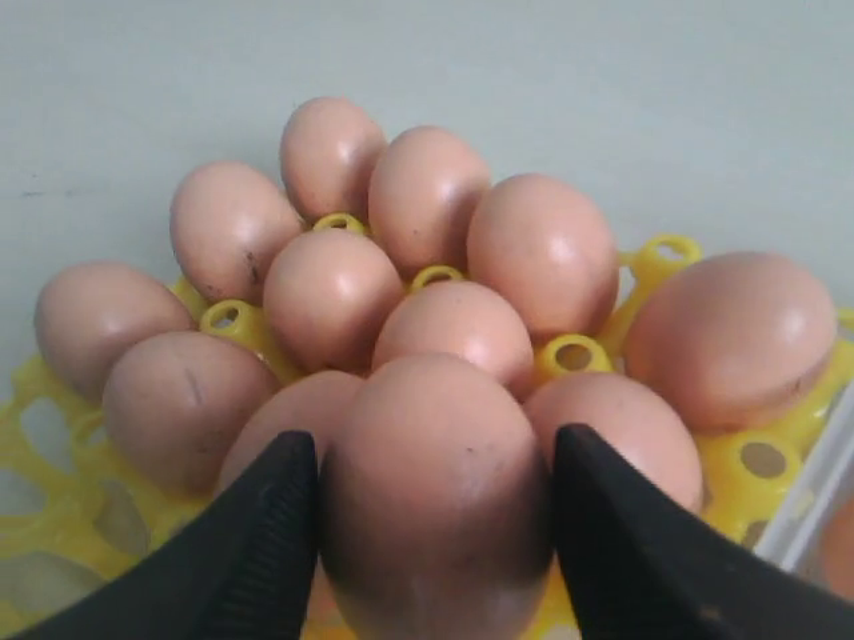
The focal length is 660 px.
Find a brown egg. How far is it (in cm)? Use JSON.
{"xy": [435, 507], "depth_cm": 9.9}
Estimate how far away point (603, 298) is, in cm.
18.1
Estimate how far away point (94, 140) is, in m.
0.39
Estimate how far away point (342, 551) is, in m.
0.11
